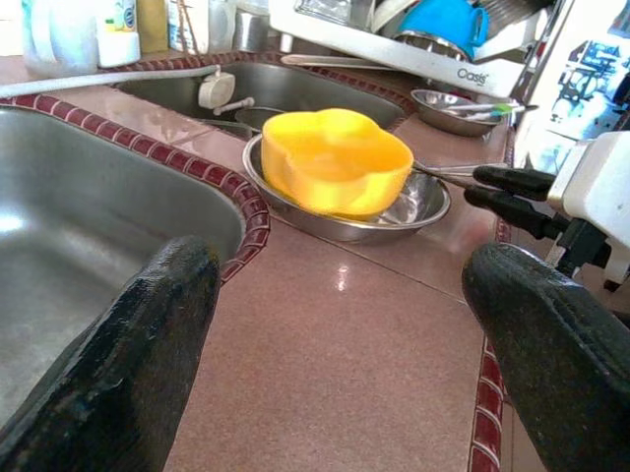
Query: Guess how far point (192, 228) is from the lens. Roughly is fine. Say it as you would aloud.
Result: Thirty-six centimetres.
Query: What distance is point (51, 59) from the camera at? Roughly is fine. Say it as you would aloud.
Result: Thirty-nine centimetres.
Query: Find the depth of point (470, 233). Roughly is fine. Say it as you would aloud.
Result: Thirty-four centimetres.
Query: distance from camera to point (394, 345)? Roughly is fine. Say it as you would aloud.
Result: Twenty-one centimetres.
Query: What distance is there between point (394, 345) and point (51, 59)? Roughly is fine. Say it as you would aloud.
Result: Forty-three centimetres.
Query: which is nearer, point (416, 28) or point (41, 265)
Result: Point (41, 265).
Query: At what distance from the camera does point (462, 84) appear? Roughly is fine. Say it as you would aloud.
Result: Sixty-six centimetres.
Query: How much is the distance from point (416, 28) to point (462, 84)? Roughly is fine. Say it as you would aloud.
Result: Twelve centimetres.
